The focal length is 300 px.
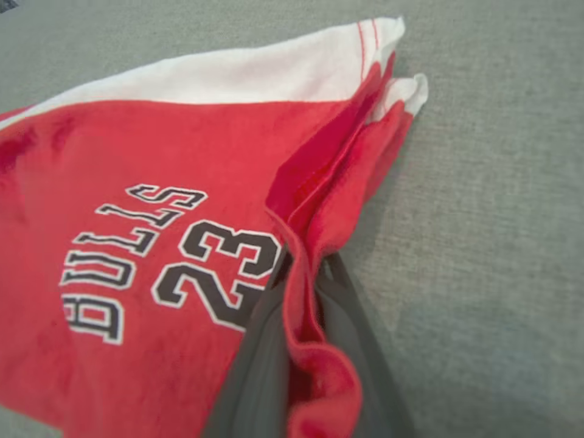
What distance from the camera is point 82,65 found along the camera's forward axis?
0.21 m

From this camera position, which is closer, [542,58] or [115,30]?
[542,58]

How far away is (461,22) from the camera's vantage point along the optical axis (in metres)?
0.13

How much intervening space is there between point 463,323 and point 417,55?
0.11m

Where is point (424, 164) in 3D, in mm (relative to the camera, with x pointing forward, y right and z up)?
(110, 50, 20)

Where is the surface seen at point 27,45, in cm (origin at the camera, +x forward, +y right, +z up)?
(25.7, -23.3, 15.3)

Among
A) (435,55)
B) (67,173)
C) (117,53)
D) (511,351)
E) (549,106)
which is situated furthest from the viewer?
(117,53)

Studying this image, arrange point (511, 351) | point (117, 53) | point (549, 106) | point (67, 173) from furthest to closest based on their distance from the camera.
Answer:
point (117, 53)
point (67, 173)
point (549, 106)
point (511, 351)

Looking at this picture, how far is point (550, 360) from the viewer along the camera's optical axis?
0.08 m

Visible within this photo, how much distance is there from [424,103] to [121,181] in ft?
0.46

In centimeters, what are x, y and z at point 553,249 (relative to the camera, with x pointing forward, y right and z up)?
(9.0, 8.2, -0.9)

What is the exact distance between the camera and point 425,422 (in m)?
0.09

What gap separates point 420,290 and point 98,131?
168mm

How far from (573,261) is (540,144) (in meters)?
0.04

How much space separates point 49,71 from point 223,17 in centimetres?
14.5

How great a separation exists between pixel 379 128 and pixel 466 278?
6.0 cm

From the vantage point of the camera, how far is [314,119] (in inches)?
5.02

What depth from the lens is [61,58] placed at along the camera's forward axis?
225 mm

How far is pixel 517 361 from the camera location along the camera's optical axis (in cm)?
8.4

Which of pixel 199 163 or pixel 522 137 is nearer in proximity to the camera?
pixel 522 137

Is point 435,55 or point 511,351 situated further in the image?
point 435,55

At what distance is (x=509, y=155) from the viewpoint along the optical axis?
0.10 meters

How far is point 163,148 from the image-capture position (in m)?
0.14
